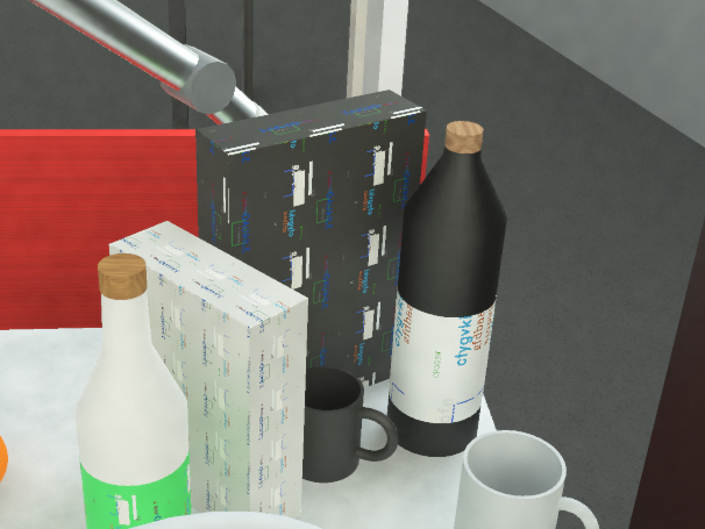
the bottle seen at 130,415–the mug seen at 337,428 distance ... 263 mm.
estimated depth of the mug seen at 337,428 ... 924 mm.
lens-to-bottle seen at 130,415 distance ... 702 mm.
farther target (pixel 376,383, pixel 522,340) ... Pixel 522,340.
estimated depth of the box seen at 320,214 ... 936 mm.
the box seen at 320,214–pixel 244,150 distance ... 108 mm.
